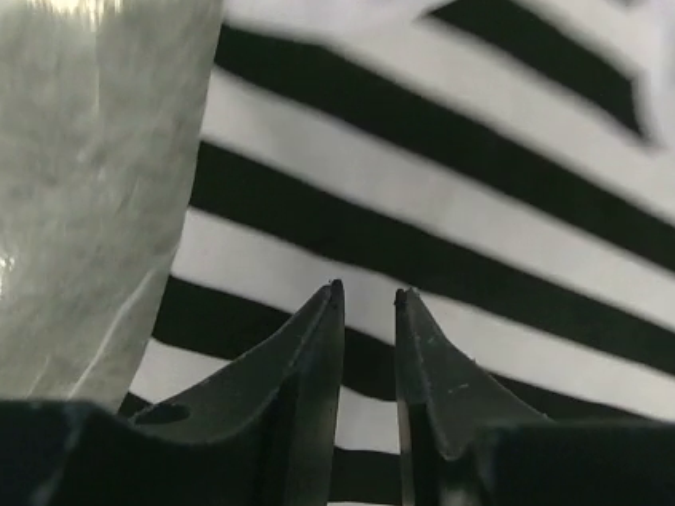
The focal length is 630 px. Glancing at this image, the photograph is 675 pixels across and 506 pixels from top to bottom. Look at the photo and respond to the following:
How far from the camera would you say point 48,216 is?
0.17 m

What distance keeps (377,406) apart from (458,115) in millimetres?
101

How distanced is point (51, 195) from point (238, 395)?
0.11m

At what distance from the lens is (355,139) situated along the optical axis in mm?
186

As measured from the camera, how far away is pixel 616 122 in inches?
8.36

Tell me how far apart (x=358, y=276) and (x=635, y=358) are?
130 mm

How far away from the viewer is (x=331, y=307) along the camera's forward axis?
5.15 inches

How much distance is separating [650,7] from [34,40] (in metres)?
0.19

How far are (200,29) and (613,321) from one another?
0.18m

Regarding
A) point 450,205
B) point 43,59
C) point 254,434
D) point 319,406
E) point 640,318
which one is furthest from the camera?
point 640,318

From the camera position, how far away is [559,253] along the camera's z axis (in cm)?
22.0

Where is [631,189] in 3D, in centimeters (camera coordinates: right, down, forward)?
(10.9, -2.4, 22.2)

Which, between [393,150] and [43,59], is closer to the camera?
[43,59]

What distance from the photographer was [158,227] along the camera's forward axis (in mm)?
177

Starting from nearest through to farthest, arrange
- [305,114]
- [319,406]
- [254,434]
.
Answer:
[254,434]
[319,406]
[305,114]

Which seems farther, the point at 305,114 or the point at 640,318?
the point at 640,318

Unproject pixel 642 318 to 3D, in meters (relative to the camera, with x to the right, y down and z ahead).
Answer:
(0.123, 0.026, 0.242)

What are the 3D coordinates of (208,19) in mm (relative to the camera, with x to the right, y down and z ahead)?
(-34, -61, 165)

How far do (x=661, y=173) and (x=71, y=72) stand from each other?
20.0 centimetres

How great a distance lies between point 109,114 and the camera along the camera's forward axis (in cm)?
16.5

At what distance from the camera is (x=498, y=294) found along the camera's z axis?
8.56 inches

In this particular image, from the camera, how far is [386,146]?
190 mm
